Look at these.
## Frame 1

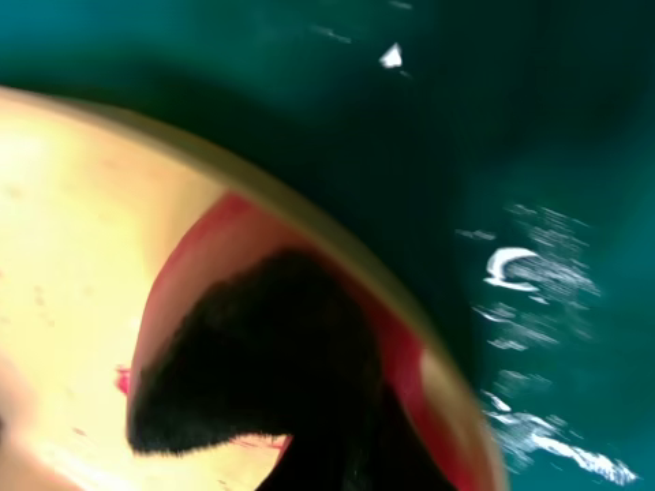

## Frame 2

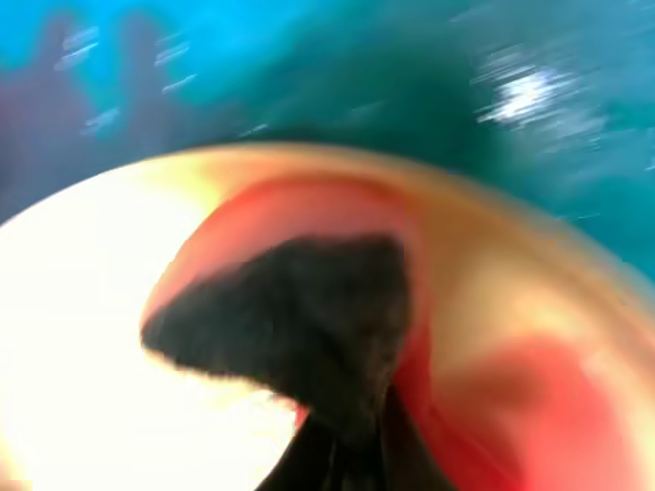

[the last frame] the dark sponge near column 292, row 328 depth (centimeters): 8.5
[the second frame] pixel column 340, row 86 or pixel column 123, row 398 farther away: pixel column 123, row 398
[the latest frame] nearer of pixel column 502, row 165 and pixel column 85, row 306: pixel column 502, row 165
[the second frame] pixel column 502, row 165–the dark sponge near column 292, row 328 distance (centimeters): 5.1
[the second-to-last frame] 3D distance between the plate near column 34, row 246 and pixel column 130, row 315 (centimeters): 2.8
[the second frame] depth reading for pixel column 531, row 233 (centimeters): 8.5
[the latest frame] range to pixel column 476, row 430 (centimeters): 10.1
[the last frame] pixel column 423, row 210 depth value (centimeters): 8.9
